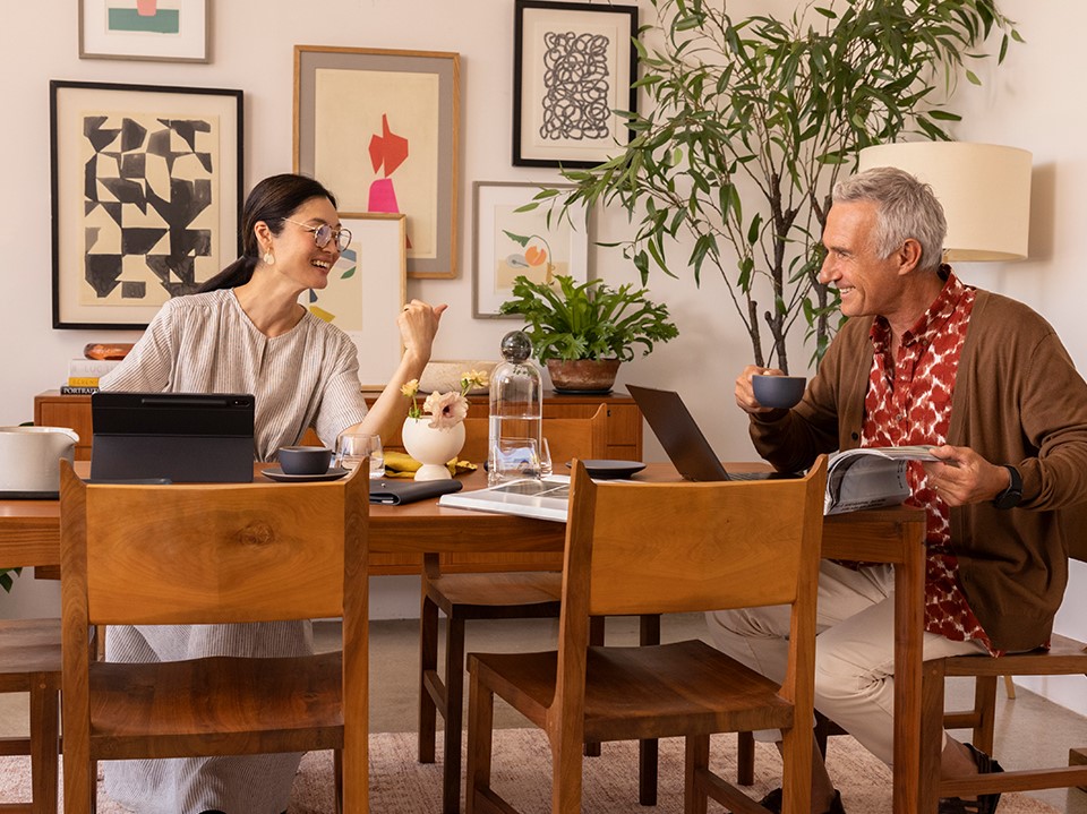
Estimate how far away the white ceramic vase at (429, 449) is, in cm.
229.7
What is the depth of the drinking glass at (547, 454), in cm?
237.9
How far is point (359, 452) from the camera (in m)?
2.215
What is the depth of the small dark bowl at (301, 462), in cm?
205.3
